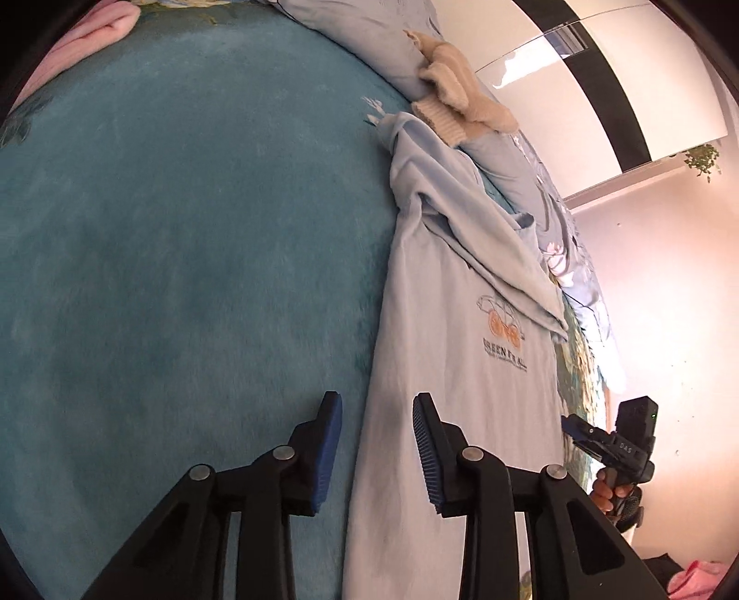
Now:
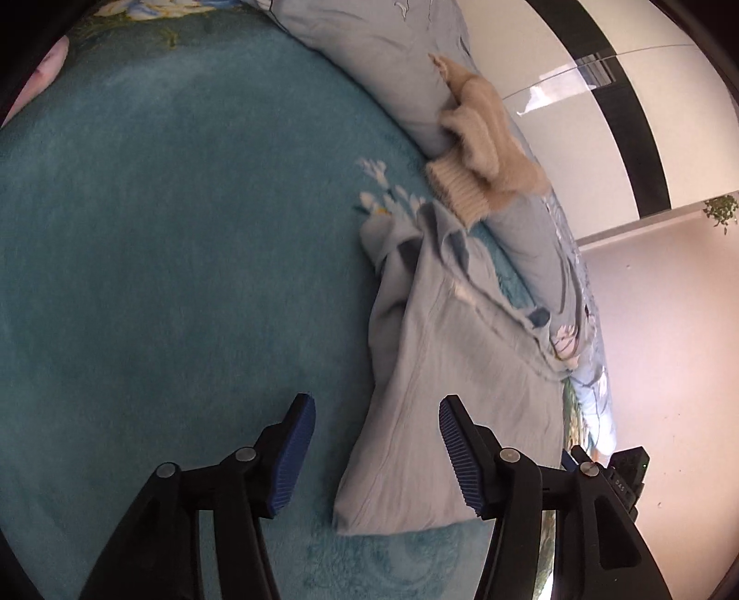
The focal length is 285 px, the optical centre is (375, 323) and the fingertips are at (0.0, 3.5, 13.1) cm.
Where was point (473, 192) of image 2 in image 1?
[451, 123]
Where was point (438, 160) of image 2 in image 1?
[420, 101]
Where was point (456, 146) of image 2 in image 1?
[433, 91]
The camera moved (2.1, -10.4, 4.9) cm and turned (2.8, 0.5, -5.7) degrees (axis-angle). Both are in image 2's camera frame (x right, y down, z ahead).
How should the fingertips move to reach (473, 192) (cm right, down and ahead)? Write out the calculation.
In image 1: (451, 123)
Lens distortion: too large to triangulate
Depth ≈ 26.4 cm
Right of the camera ≈ 10.3 cm
Down from the camera ≈ -13.9 cm
Offset = (right, down, depth) − fingertips = (10.3, -13.9, 26.4) − (0.0, 3.5, 13.1) = (10.3, -17.4, 13.3) cm
Between the fingers? no
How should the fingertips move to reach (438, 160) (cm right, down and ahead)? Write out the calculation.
In image 1: (420, 101)
Lens distortion: too large to triangulate
Depth ≈ 24.3 cm
Right of the camera ≈ 6.2 cm
Down from the camera ≈ -16.2 cm
Offset = (right, down, depth) − fingertips = (6.2, -16.2, 24.3) − (0.0, 3.5, 13.1) = (6.2, -19.7, 11.2) cm
Between the fingers? no
